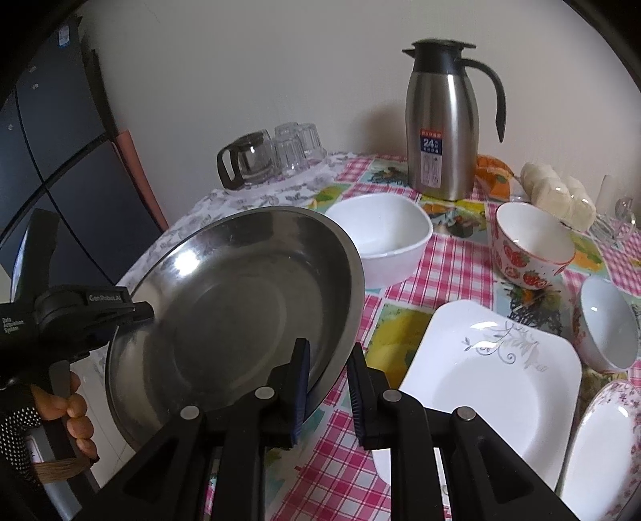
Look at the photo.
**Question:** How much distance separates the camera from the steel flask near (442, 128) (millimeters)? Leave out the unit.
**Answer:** 280

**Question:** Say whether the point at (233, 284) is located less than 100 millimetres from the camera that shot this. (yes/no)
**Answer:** No

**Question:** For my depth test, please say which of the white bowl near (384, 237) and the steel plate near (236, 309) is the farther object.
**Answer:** white bowl

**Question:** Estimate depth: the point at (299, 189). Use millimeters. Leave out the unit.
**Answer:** 464

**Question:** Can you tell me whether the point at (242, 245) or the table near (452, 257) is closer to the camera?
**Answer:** point at (242, 245)

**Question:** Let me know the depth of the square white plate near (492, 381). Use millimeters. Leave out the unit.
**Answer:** 165

